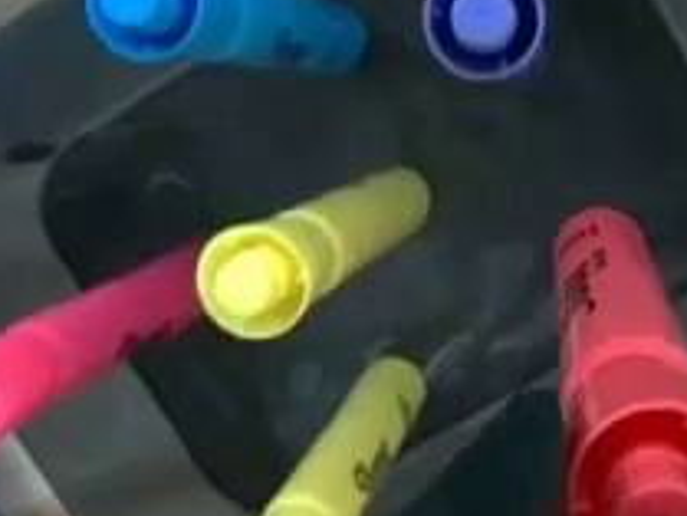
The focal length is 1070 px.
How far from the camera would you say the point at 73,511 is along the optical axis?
1.085 ft

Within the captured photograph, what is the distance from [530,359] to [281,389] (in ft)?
0.233

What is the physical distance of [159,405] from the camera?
319mm

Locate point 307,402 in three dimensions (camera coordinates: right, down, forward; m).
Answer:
(-0.009, 0.041, 0.308)

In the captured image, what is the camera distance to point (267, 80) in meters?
0.295

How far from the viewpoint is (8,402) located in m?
0.197

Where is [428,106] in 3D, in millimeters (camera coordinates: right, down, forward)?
(24, -40, 286)

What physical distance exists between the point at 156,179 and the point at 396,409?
95 mm

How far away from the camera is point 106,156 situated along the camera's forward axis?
309 mm

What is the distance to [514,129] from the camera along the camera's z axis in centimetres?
28.2

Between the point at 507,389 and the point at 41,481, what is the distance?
5.46 inches

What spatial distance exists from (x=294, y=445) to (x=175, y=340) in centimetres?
4.4

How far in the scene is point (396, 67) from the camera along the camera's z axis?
28.7 cm

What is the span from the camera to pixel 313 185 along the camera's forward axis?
29.8cm
